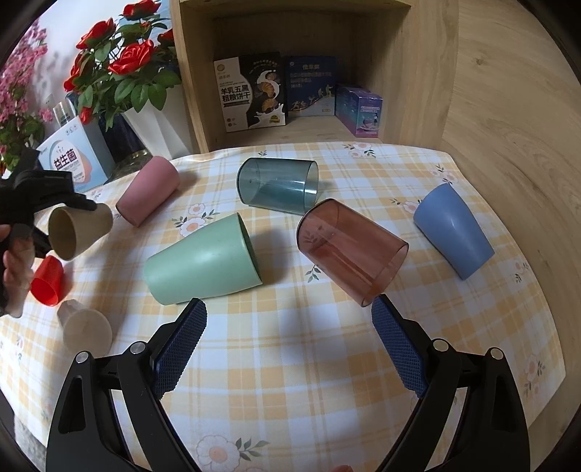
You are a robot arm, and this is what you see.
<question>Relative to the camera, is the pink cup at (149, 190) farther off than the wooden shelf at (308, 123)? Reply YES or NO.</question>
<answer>NO</answer>
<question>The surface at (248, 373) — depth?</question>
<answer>0.167 m</answer>
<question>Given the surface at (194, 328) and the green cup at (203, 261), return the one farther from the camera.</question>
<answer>The green cup at (203, 261)</answer>
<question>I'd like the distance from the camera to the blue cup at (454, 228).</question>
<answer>0.199 m</answer>
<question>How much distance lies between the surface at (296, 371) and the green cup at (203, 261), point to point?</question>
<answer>0.122 m</answer>
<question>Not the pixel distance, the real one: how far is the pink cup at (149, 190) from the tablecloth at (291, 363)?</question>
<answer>0.300 m</answer>
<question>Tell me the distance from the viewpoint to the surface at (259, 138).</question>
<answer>0.522 m</answer>
